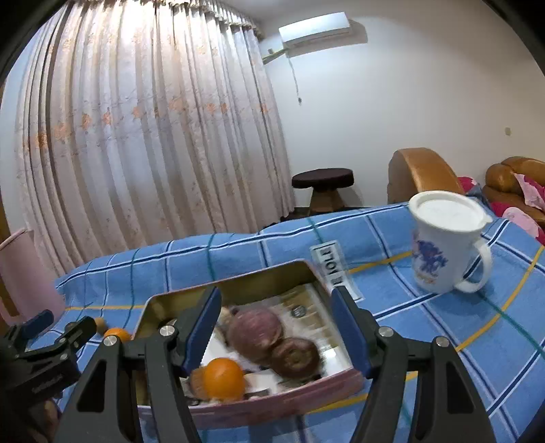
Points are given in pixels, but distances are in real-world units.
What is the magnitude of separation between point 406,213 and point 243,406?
1.037 ft

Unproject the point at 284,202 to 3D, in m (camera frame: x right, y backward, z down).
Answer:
(0.119, -2.403, -0.368)

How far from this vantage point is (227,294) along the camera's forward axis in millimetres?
238

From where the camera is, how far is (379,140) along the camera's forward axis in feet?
6.20

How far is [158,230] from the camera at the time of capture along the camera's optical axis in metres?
1.14

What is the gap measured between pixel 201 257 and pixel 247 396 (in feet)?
0.65

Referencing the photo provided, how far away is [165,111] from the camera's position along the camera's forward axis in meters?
1.04

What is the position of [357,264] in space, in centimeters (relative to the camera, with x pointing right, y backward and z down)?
(10.7, -25.5, 3.9)

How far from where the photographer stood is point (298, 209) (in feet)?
8.51

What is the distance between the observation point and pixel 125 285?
0.934ft

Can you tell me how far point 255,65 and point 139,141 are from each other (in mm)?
1667

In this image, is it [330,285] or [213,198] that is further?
[213,198]

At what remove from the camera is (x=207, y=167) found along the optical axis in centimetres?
138.1

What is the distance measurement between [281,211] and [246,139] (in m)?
0.90

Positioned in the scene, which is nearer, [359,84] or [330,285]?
[330,285]

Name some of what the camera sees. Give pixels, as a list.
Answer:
- brown leather sofa [514,180]

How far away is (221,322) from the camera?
18.8cm

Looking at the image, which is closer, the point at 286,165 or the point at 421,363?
the point at 421,363
